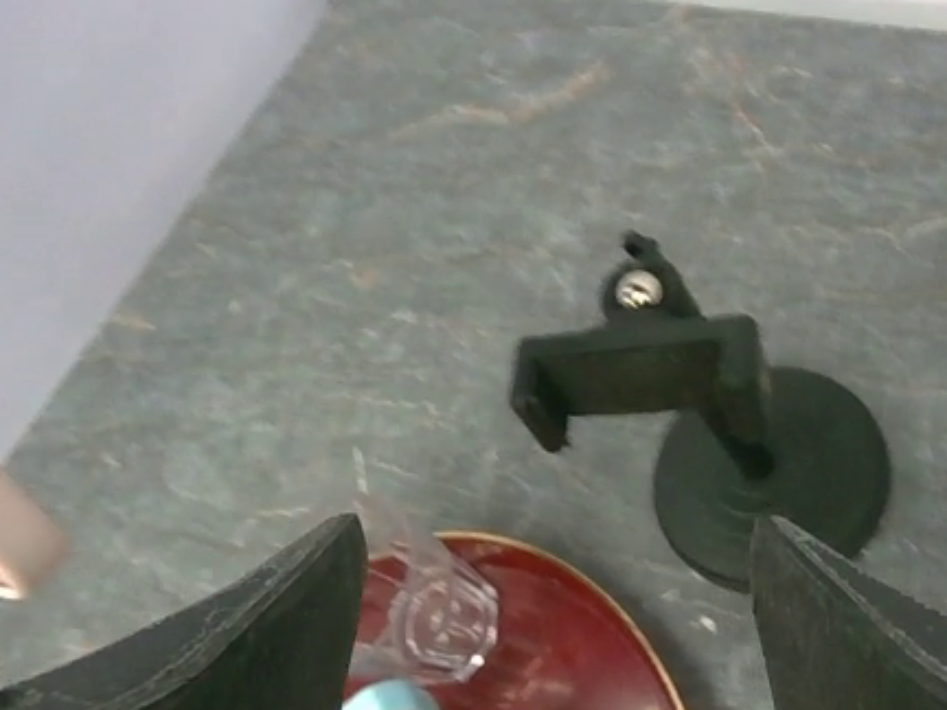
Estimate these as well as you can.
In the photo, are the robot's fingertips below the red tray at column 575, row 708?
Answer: no
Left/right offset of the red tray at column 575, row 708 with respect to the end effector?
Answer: right 0.6 centimeters
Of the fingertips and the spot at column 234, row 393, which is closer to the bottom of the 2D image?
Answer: the fingertips
